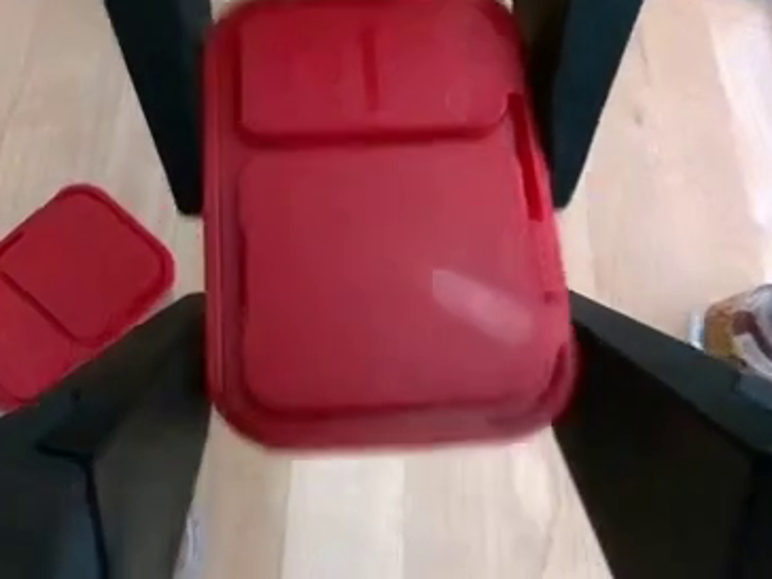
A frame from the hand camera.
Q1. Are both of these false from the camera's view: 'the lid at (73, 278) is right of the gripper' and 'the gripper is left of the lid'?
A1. yes

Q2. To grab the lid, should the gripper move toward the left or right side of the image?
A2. left

